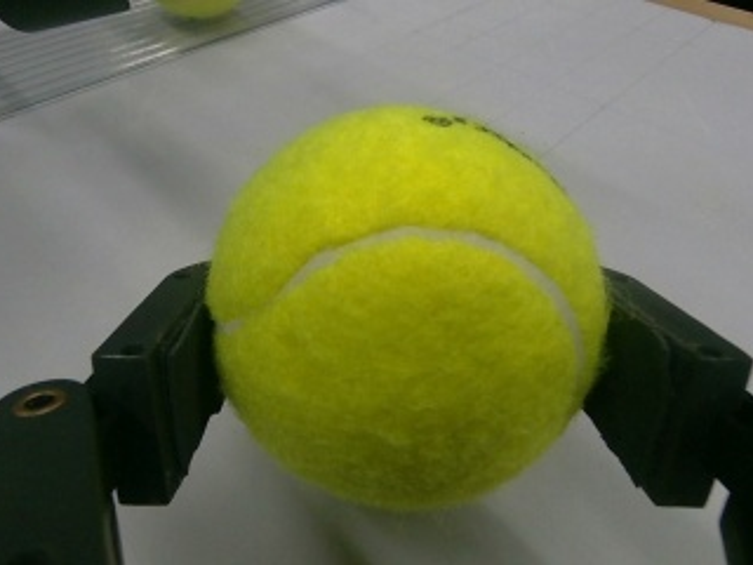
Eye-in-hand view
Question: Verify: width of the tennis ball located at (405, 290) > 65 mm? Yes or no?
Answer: No

